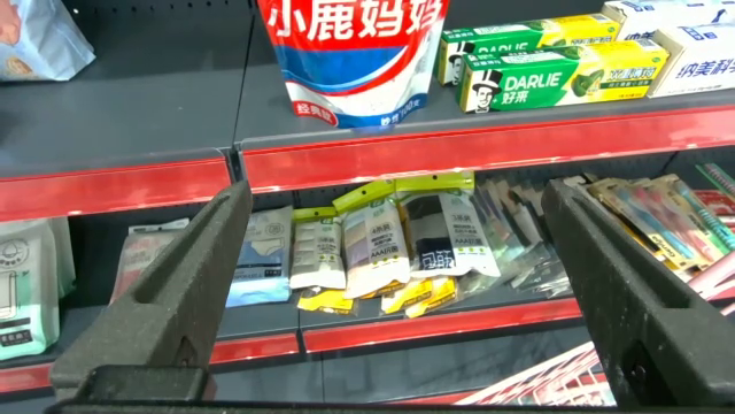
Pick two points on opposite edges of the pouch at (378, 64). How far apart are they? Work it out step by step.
True size ≈ 12.5 cm
Edges: (279, 64), (433, 64)
Apparent size = 433 − 279 = 154 px
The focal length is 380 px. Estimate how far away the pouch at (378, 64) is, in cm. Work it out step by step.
Depth = focal length × true size / apparent size = 380 × 12.5 / 154 = 30.8 cm
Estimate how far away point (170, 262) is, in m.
0.090
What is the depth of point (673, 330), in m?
0.073
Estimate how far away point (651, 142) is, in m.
0.375
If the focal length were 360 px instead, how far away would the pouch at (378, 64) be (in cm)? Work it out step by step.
Depth = focal length × true size / apparent size = 360 × 12.5 / 154 = 29.2 cm
